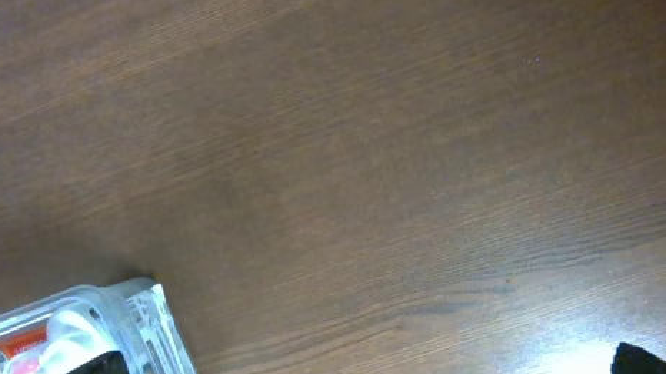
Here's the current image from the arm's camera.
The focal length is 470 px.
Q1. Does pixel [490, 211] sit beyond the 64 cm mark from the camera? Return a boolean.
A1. False

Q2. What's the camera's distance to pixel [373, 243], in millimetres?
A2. Depth: 380 mm.

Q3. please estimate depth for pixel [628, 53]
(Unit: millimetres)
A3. Around 365 mm.

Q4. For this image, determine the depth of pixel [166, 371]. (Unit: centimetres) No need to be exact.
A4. About 34 cm.

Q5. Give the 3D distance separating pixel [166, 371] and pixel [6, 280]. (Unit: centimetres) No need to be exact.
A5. Estimated: 18 cm.

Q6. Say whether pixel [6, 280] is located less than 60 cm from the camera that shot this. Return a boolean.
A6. True

